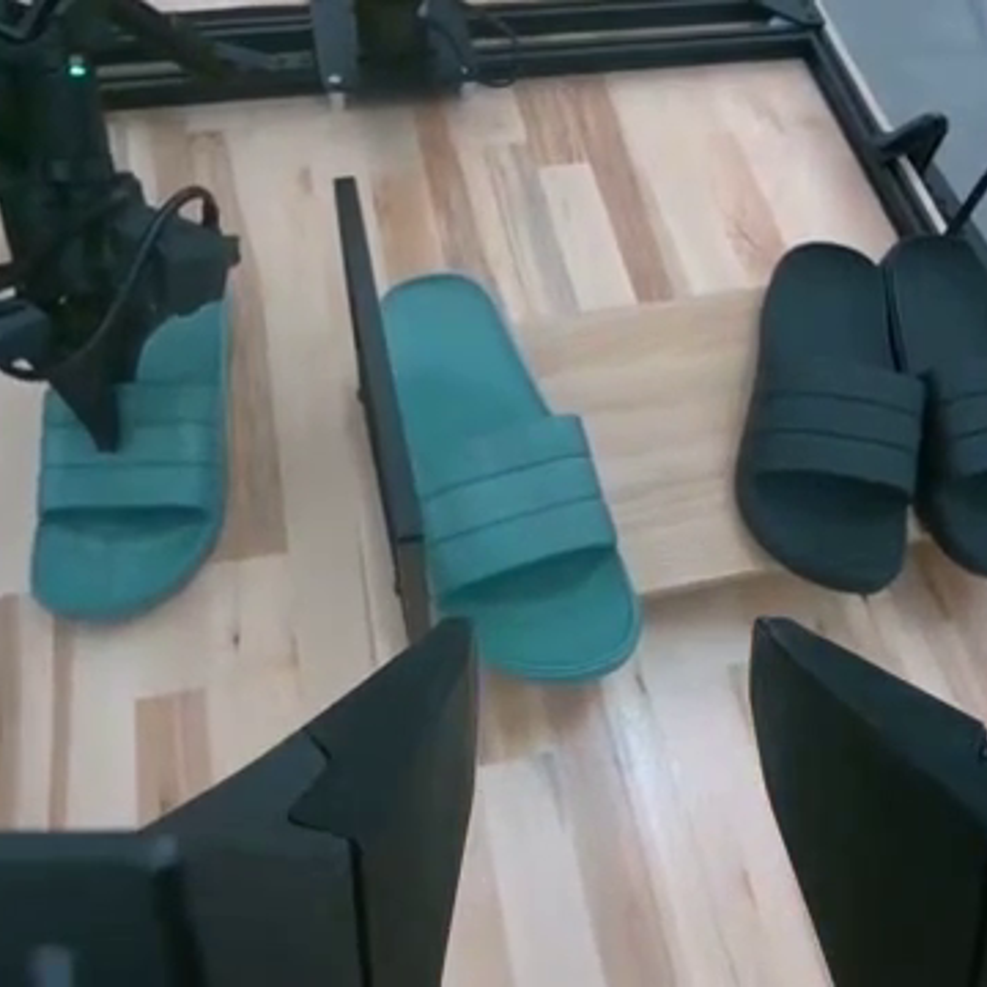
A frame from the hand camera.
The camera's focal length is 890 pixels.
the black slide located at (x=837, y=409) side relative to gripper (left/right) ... right
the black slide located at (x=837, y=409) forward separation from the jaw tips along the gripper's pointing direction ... 15.3 inches
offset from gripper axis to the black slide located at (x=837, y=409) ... 6.2 inches right; 2.9 inches down
